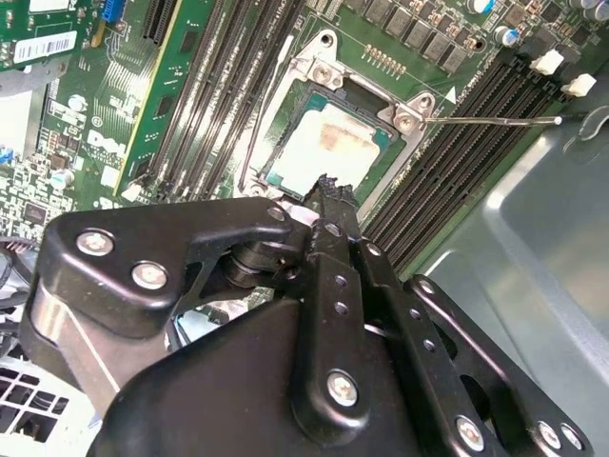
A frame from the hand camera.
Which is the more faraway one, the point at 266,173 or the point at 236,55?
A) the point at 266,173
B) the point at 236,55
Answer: A
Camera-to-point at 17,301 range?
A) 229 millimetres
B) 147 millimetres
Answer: A
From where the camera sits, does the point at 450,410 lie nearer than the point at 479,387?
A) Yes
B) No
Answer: A
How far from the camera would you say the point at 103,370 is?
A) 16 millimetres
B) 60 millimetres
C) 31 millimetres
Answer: B
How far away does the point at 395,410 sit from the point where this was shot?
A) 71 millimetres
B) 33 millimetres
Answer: A
